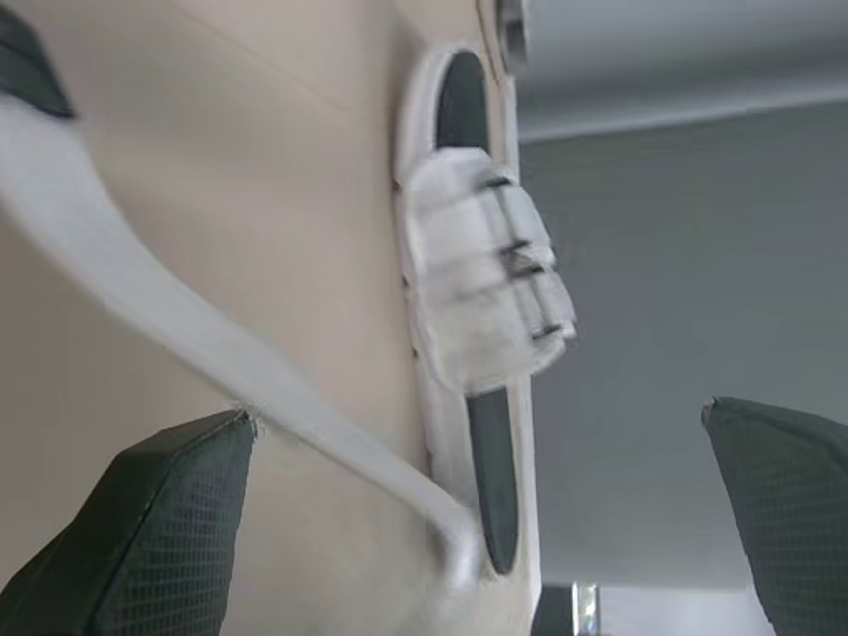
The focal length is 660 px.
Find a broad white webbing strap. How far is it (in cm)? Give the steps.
Pixel: (489, 301)
Endpoints: (440, 151), (514, 380)
Span in pixels = sqrt((514 - 440)^2 + (380 - 151)^2) = 241 px
Actual span: about 10.4 cm
Depth = focal length * actual span / span in pixels = 660 * 10.4 / 241 = 28.5 cm
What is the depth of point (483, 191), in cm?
28.1
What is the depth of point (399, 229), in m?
0.29
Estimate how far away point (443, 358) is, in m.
0.30
